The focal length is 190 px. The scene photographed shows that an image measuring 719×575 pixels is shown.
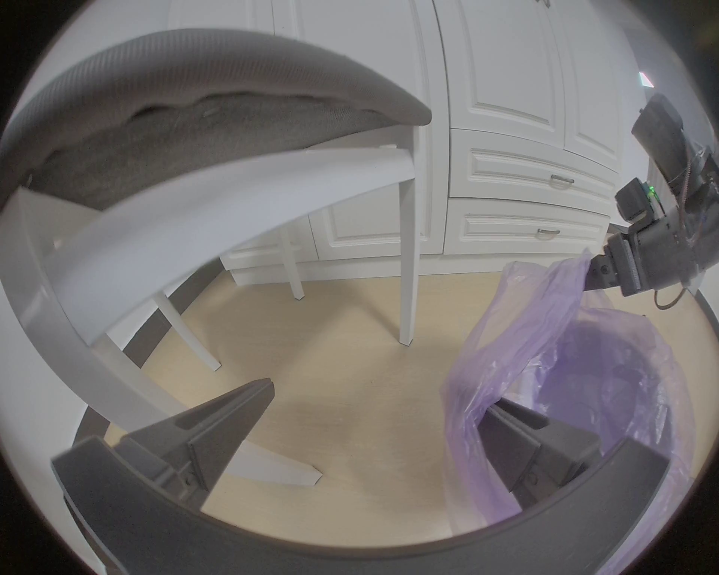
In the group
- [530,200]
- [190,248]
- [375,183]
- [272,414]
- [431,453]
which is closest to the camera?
[190,248]

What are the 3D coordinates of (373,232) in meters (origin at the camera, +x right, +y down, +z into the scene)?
(0.042, -0.164, 0.561)

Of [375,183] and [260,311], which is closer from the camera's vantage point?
[375,183]

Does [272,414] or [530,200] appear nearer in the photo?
[272,414]

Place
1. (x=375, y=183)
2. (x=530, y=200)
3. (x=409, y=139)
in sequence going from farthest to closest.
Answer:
(x=530, y=200) > (x=409, y=139) > (x=375, y=183)

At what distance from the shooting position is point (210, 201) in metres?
0.07

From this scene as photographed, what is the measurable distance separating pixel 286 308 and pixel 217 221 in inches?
21.75

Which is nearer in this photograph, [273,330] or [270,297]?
[273,330]

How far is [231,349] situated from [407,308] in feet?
1.57

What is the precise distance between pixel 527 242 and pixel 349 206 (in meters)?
0.60

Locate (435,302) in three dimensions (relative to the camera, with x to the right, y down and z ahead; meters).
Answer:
(0.220, 0.042, 0.535)

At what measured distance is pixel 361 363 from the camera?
1.336 feet

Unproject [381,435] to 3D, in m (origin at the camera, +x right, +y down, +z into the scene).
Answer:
(0.038, 0.252, 0.282)

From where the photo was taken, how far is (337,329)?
19.47 inches

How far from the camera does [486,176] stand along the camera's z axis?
423mm

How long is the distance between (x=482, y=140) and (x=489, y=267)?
0.41m

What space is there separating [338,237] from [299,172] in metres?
0.49

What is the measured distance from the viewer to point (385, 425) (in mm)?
294

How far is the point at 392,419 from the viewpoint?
11.87 inches

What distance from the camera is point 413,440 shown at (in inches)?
10.48

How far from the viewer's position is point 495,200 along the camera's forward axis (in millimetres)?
459

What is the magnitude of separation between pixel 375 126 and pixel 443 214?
0.38 metres

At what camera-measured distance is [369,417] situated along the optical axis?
31.1 cm
